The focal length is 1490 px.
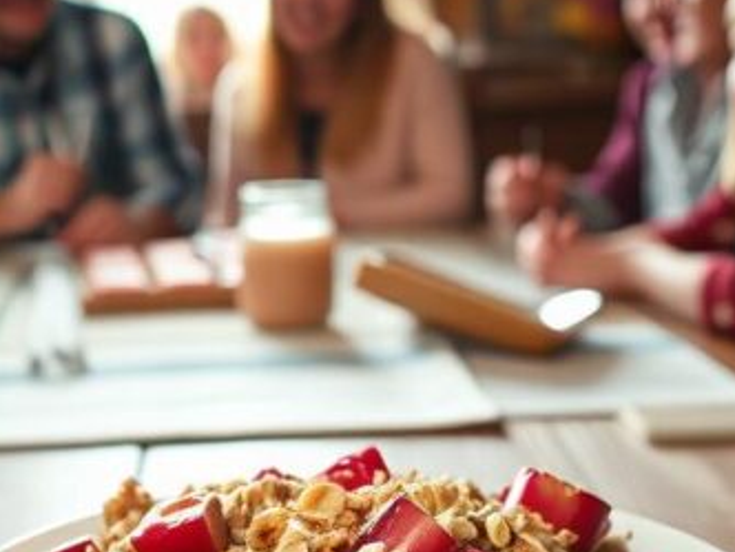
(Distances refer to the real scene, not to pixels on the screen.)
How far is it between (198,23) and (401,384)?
8.22 feet

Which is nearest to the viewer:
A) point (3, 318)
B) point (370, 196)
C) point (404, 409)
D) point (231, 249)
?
point (404, 409)

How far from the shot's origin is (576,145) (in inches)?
161

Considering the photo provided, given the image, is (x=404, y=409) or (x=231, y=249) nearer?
(x=404, y=409)

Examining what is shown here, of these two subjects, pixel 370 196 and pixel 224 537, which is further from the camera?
pixel 370 196

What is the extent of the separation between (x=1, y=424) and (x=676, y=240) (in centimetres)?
104

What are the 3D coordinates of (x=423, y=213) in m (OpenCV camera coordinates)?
(0.08, -0.09, 2.33)

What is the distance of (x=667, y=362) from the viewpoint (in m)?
1.34

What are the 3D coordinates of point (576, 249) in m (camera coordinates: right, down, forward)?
(0.22, -0.03, 1.71)

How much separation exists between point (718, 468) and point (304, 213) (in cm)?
58

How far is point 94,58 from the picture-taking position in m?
2.48

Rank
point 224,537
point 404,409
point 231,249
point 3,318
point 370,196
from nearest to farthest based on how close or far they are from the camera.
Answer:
point 224,537 → point 404,409 → point 3,318 → point 231,249 → point 370,196

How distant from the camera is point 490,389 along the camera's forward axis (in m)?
1.26

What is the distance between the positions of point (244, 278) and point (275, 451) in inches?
18.1

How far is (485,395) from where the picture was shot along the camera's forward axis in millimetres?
1226

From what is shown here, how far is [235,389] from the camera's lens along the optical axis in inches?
49.7

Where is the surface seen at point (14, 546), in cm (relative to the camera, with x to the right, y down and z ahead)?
(-17, 13, 69)

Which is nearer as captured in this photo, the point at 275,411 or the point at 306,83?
the point at 275,411

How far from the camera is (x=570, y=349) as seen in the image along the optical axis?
1405 mm

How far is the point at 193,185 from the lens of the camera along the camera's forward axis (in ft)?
8.30

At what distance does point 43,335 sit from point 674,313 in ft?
2.09

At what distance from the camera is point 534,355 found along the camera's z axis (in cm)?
137

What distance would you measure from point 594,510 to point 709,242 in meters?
1.30
